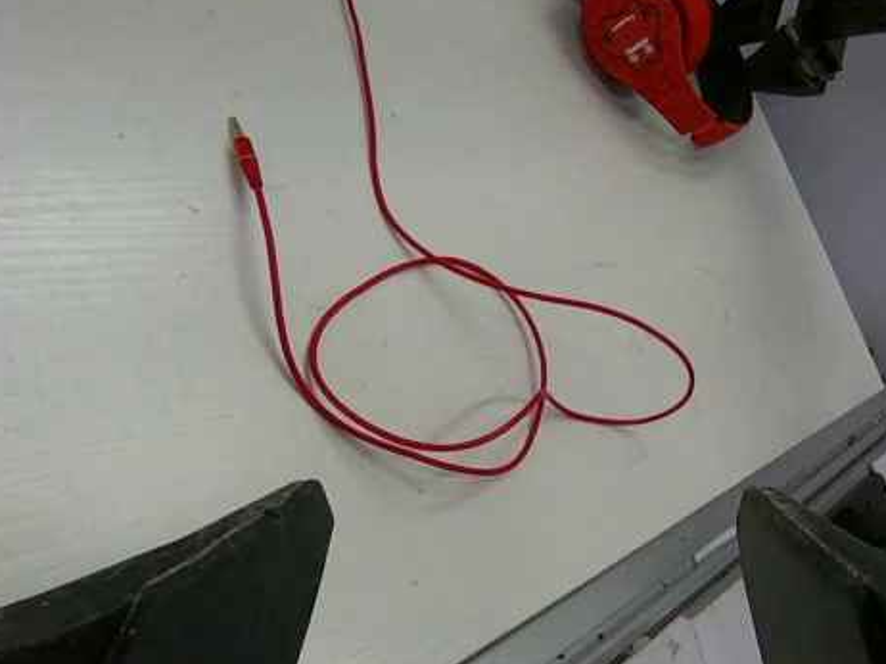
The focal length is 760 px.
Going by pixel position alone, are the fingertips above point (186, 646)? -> yes
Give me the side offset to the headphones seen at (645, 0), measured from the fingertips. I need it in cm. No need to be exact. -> 6 centimeters to the right
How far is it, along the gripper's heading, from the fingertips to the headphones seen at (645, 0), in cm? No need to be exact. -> 42 centimeters
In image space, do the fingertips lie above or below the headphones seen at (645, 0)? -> below
